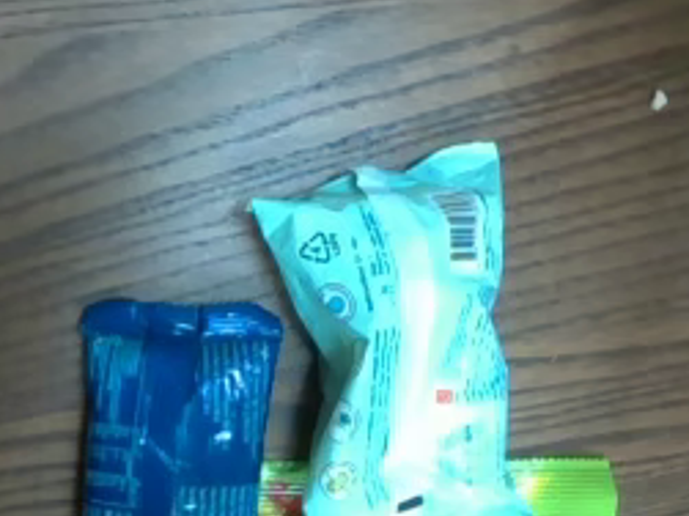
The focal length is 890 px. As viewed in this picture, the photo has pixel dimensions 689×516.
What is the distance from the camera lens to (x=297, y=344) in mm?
299

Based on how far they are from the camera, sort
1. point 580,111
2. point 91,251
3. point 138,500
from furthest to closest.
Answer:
point 580,111, point 91,251, point 138,500

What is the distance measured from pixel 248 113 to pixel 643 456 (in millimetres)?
189

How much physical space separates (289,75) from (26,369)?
128 mm

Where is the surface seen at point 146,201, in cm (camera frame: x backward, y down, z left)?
(-28.7, -1.8, 6.4)

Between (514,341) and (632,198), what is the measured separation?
0.07m

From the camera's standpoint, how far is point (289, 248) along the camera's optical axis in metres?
0.27

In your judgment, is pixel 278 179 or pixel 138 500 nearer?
pixel 138 500

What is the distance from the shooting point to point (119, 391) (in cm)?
26.6

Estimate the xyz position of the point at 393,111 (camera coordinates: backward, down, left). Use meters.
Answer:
(-0.305, -0.050, -0.016)

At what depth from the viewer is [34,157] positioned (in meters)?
0.28

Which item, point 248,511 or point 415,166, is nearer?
point 248,511

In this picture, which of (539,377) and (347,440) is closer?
(347,440)

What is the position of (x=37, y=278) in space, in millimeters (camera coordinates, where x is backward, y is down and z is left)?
(-280, 7, 98)

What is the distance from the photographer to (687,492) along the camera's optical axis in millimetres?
336

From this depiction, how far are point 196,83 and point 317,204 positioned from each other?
2.38 inches

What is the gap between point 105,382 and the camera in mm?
268

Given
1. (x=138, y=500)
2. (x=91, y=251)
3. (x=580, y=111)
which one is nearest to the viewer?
(x=138, y=500)

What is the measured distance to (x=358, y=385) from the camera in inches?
10.26

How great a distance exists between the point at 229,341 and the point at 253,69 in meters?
0.09

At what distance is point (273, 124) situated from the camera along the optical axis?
0.30 metres

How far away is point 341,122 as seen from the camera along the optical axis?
30.1 cm

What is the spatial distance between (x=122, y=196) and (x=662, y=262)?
0.635 feet
